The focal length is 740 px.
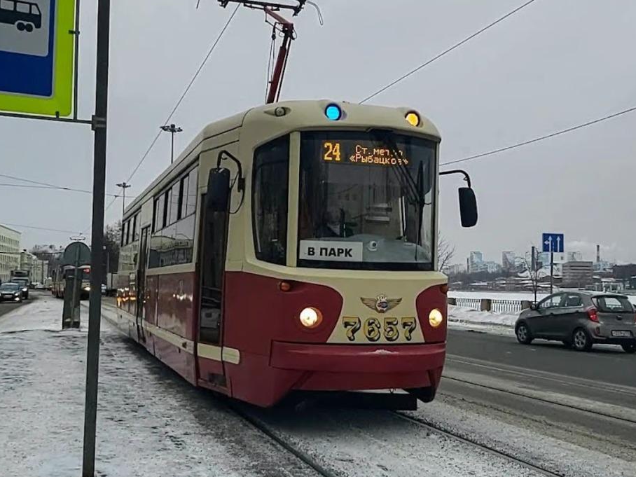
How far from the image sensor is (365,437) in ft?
23.2

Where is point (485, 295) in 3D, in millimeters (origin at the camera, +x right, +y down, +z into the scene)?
(12067, 4136, 53608)

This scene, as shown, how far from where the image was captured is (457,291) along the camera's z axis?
7382 centimetres

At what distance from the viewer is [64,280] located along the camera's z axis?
21.7 meters

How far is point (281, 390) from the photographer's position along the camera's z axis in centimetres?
679

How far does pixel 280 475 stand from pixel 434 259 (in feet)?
9.44

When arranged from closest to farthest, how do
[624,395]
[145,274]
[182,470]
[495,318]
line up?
[182,470]
[624,395]
[145,274]
[495,318]

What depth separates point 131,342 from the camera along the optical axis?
56.5 ft

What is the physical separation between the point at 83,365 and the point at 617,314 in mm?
13495

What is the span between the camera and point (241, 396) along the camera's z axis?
727 centimetres

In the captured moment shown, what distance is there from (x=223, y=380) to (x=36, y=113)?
11.6 ft

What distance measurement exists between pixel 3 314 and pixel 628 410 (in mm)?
27907

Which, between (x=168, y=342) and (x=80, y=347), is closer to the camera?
(x=168, y=342)

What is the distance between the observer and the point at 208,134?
28.6 ft

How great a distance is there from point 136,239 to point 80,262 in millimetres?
4959

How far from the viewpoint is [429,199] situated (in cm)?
753

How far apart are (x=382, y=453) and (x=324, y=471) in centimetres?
87

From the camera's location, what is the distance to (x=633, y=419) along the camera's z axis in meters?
8.52

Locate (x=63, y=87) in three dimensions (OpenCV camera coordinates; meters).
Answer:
(-1.79, -1.06, 5.26)

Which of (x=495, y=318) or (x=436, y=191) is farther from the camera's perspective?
(x=495, y=318)

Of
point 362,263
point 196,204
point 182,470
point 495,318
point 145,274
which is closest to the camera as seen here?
point 182,470

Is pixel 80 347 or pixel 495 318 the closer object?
pixel 80 347

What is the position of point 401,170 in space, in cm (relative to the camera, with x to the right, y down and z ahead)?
(83, -67, 739)
